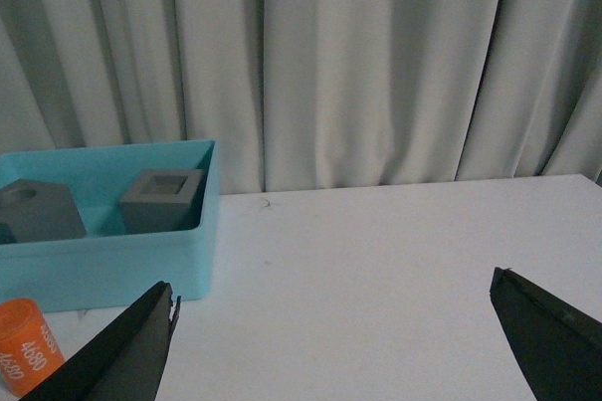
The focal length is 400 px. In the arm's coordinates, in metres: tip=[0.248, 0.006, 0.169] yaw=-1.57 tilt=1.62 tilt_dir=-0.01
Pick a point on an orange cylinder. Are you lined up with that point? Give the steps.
Orange cylinder: pixel (15, 334)
Spot straight below the gripper: below the image
Error right in the image ~ -0.232 m
Error up in the image ~ 0.152 m
Image right, in the arm's axes = (cos(yaw), sin(yaw)) = (cos(-1.57), sin(-1.57)) = (0.001, -1.000)
Image up, in the arm's axes = (-sin(yaw), cos(yaw)) = (1.000, 0.001)
Move = error right * image right + error up * image up = -0.232 * (0.001, -1.000) + 0.152 * (1.000, 0.001) = (0.152, 0.232) m
Target = tip + move = (0.248, 0.006) + (0.152, 0.232) = (0.400, 0.238) m
Distance to move = sqrt(0.152**2 + 0.232**2) = 0.277 m
Lined up (within 0.02 m)? 0.277 >= 0.02, so no
